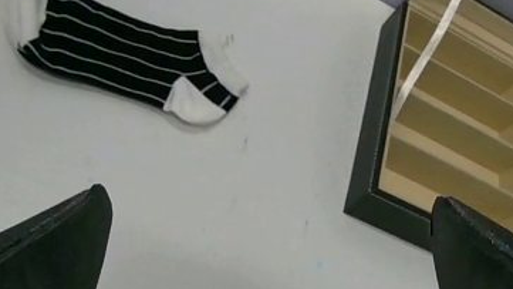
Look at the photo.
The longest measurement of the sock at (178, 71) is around 0.193 m.
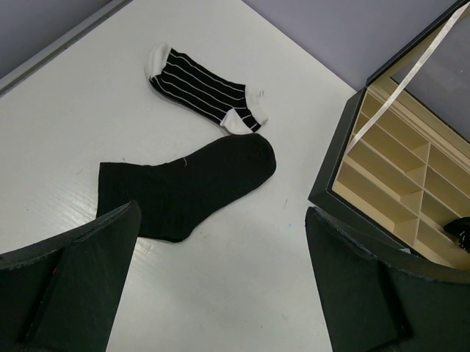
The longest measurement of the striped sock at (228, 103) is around 0.192 m.
